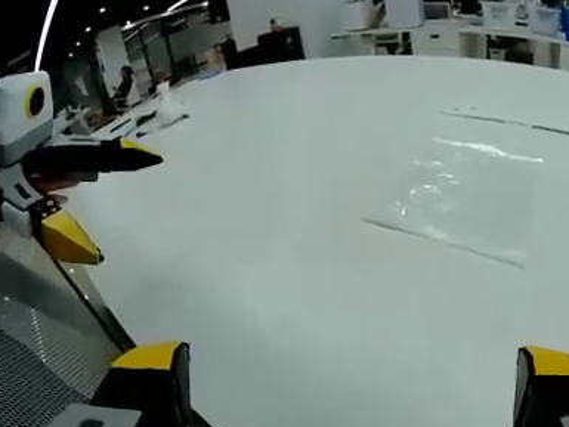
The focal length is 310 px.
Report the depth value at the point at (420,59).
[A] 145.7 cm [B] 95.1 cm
[B] 95.1 cm
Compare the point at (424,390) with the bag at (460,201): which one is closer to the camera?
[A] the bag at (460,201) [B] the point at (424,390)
[B] the point at (424,390)
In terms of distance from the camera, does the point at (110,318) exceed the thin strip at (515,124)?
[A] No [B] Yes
[A] No
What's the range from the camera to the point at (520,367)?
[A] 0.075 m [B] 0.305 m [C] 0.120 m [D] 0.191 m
[A] 0.075 m
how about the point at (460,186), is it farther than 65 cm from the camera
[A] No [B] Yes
[A] No
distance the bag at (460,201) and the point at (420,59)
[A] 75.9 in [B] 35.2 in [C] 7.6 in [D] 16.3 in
[B] 35.2 in
